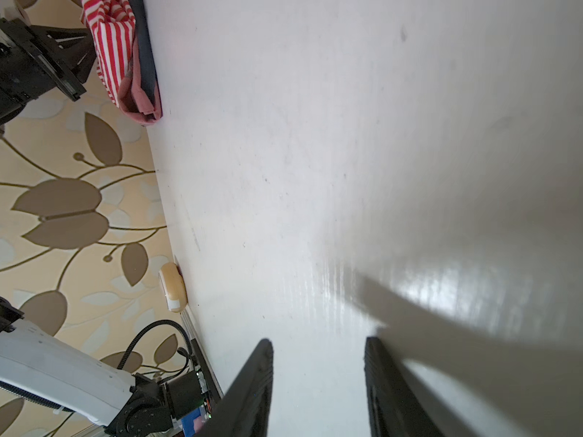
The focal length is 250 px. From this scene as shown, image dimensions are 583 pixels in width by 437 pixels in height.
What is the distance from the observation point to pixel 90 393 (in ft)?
1.416

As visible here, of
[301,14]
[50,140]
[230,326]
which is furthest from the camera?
[50,140]

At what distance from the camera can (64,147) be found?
0.590 m

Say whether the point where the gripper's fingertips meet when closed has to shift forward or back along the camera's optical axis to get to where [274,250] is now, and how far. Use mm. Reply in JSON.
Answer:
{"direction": "forward", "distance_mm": 47}

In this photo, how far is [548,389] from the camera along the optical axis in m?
0.050

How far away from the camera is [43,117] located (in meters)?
0.563

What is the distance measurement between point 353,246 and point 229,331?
250 millimetres

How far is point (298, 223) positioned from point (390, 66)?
70 millimetres

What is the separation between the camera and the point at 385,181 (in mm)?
71

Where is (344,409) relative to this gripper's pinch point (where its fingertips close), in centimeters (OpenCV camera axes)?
(1.7, 3.8, 2.4)

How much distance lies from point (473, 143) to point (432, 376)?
0.218ft

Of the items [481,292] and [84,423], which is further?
[84,423]

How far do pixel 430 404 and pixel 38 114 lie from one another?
0.788 metres

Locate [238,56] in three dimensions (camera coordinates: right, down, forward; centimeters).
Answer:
(-2.6, -7.7, 12.7)

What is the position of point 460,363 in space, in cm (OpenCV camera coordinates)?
(4.8, 3.8, 6.5)

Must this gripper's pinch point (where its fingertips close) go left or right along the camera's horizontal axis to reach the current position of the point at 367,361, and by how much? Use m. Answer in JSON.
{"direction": "right", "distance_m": 0.019}

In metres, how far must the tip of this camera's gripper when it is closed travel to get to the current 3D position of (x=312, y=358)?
0.046

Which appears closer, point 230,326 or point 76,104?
point 230,326

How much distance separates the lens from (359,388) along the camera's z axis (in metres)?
0.106

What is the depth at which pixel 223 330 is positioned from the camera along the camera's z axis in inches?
12.64

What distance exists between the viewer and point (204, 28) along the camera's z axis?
15.8 cm

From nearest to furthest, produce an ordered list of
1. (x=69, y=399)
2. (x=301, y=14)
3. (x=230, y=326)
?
1. (x=301, y=14)
2. (x=230, y=326)
3. (x=69, y=399)

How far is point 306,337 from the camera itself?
135mm

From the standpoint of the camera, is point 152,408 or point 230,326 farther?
point 152,408

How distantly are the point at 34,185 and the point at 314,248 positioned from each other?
0.732 meters

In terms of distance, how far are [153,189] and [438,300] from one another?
763 millimetres

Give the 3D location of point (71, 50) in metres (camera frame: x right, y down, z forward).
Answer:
(-0.341, -0.245, 0.413)
